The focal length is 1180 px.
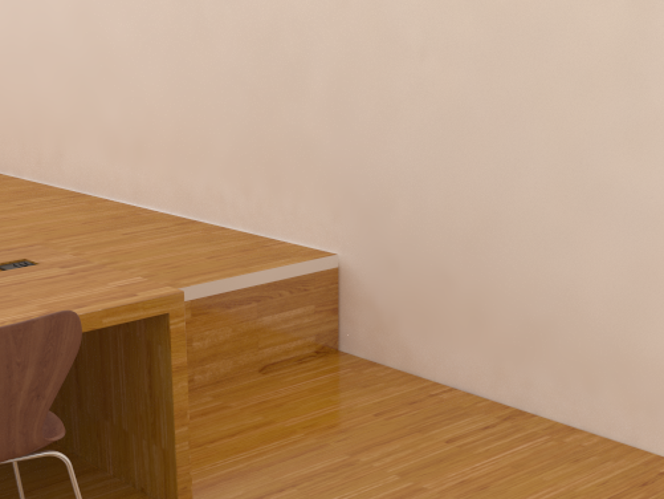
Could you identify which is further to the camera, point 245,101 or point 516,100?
point 245,101

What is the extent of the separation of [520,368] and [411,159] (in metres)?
0.80

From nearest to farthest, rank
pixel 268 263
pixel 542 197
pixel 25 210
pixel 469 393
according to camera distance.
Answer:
pixel 542 197
pixel 469 393
pixel 268 263
pixel 25 210

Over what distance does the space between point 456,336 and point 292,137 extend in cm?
104

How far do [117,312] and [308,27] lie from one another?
1822mm

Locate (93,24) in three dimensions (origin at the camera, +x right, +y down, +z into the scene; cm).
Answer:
(-109, -102, 541)

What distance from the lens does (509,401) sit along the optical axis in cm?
389

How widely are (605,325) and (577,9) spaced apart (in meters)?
0.92

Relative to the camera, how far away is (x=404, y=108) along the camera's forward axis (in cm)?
404

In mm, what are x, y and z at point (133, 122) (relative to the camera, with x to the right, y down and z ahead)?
(-893, -565, 5298)

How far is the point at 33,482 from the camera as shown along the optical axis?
3.27 meters

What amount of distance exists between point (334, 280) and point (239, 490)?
133 centimetres

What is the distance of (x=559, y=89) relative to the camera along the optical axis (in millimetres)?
3565

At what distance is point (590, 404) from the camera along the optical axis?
144 inches

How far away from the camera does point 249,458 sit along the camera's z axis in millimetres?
3444

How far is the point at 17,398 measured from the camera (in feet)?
7.97

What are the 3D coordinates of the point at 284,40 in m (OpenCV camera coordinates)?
(-0.18, -0.77, 4.45)

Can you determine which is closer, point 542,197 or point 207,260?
point 542,197

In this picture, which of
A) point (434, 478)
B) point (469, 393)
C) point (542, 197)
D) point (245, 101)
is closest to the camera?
point (434, 478)

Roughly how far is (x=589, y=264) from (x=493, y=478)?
0.73m

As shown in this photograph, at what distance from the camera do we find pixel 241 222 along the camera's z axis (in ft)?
15.8

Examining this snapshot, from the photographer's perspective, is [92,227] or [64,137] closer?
[92,227]

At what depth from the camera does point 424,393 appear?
157 inches
